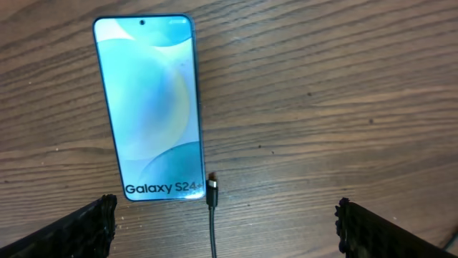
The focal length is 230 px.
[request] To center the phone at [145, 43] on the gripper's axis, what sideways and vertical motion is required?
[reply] Left: 6.3 centimetres; up: 5.3 centimetres
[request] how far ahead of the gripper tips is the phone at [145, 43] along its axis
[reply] 11.4 centimetres
